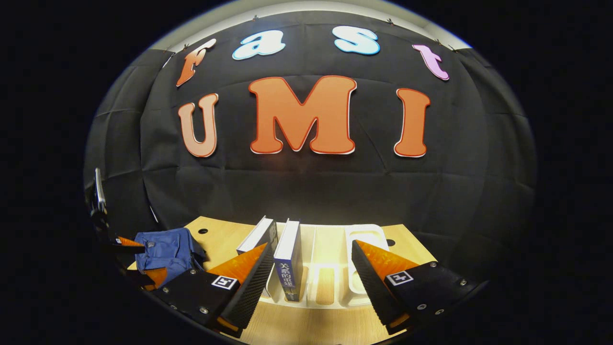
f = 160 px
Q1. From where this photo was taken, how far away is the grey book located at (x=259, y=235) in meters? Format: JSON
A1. {"answer_m": 0.278}

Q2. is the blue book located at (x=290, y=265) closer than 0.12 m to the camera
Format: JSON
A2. {"answer": false}

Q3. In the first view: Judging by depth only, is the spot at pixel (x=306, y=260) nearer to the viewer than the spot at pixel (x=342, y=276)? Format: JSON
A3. {"answer": false}

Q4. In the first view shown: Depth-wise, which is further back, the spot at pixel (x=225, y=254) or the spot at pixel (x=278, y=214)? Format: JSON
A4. {"answer": "spot at pixel (x=278, y=214)"}

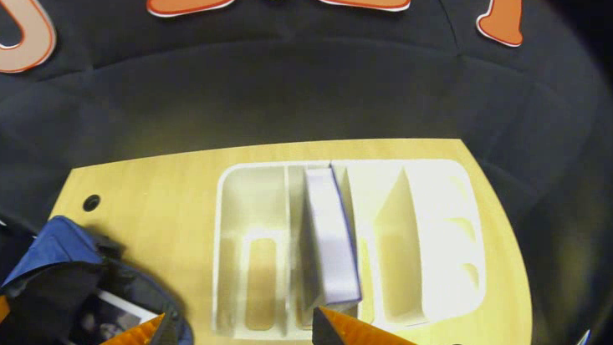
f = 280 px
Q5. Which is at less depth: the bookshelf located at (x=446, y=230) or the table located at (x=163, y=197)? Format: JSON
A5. {"answer": "bookshelf"}

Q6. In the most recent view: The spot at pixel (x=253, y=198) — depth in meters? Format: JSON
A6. {"answer_m": 0.379}

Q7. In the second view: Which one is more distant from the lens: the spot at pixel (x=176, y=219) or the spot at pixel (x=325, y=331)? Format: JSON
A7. {"answer": "spot at pixel (x=176, y=219)"}

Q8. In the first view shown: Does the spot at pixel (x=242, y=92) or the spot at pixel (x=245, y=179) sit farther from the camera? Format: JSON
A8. {"answer": "spot at pixel (x=245, y=179)"}

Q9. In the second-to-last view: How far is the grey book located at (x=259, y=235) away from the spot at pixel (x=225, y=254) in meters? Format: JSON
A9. {"answer_m": 0.334}

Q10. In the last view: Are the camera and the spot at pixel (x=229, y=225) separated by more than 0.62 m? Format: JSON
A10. {"answer": false}

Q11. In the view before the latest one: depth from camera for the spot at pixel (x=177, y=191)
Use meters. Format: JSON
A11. {"answer_m": 0.617}

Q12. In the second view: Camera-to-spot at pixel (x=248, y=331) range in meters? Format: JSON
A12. {"answer_m": 0.340}

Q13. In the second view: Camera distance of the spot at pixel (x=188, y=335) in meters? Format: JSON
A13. {"answer_m": 0.316}

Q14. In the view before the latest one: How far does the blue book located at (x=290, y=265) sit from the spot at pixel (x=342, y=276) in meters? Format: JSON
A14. {"answer_m": 0.265}

